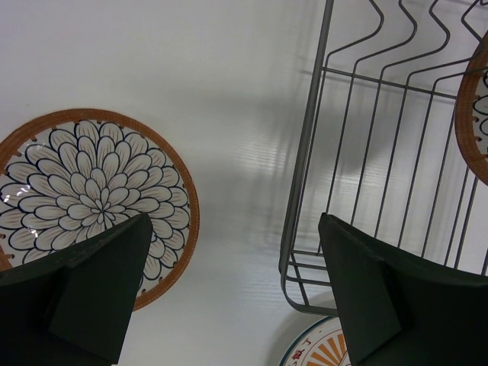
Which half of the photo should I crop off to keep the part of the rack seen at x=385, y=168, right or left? left
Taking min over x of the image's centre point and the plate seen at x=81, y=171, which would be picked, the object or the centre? the object
